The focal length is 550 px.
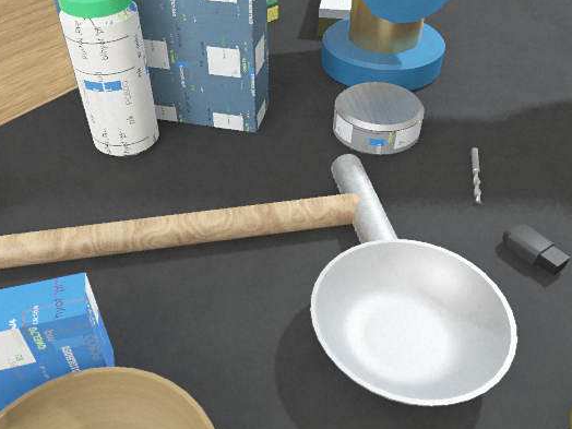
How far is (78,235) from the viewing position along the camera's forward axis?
1.330 feet

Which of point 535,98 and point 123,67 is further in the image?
point 535,98

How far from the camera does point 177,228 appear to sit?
1.361ft

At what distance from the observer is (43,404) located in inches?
11.97

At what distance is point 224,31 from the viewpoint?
18.89 inches

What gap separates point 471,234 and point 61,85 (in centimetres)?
209.4

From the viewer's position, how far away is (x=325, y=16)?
68.7 centimetres

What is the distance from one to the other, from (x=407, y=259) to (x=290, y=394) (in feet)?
0.423

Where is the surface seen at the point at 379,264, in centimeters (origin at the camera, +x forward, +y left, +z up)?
(39.7, -6.7, -3.6)

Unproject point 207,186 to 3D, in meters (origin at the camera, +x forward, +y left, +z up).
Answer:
(0.487, 0.070, 0.025)

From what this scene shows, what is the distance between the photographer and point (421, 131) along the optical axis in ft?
1.812

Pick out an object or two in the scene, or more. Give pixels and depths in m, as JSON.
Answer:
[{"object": "box", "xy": [30, 335], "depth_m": 0.285}, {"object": "bowl", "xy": [413, 322], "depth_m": 0.378}, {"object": "hammer", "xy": [185, 227], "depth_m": 0.416}, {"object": "jar", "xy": [109, 62], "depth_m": 0.445}]

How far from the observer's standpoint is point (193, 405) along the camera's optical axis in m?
0.295

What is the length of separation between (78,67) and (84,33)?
37mm

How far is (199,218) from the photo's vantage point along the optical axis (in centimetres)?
41.9

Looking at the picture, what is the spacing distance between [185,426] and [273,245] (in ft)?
0.550
